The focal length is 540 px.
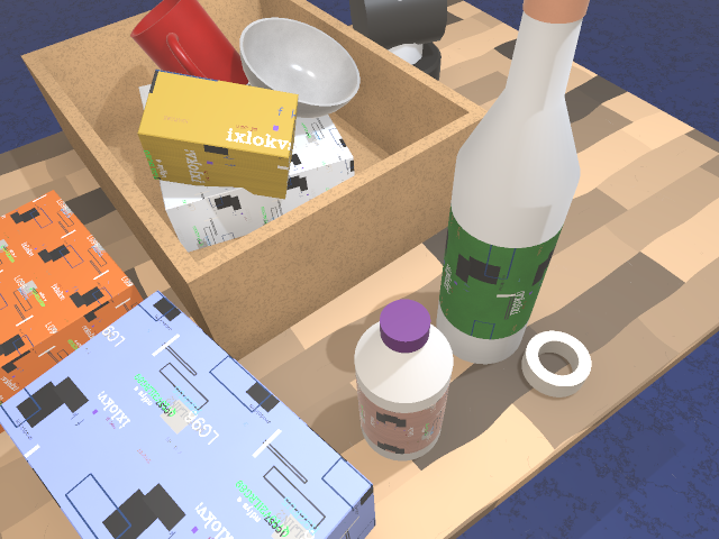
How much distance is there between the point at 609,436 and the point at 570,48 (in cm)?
126.4

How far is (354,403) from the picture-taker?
44.4cm

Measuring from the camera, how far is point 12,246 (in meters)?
0.480

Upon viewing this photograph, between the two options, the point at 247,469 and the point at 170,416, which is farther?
the point at 170,416

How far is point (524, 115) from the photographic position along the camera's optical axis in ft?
0.963

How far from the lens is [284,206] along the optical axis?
552 mm

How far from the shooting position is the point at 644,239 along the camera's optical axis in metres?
0.541

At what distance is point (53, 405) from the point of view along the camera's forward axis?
0.353 m

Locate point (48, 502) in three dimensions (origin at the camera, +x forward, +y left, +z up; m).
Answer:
(0.404, 0.232, -0.174)

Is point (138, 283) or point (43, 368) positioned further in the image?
point (138, 283)

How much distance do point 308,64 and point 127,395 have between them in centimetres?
41.1

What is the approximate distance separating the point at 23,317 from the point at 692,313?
0.567m

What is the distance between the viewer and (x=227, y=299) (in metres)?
0.414

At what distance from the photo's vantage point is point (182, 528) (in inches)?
11.91

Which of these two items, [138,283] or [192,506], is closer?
[192,506]

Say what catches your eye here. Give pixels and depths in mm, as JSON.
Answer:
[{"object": "bottle", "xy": [512, 192], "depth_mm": 314}, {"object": "box", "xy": [218, 134], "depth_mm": 457}]

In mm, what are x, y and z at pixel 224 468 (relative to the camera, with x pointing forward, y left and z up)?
(322, 81, -119)

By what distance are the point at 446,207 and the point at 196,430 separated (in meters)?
0.318
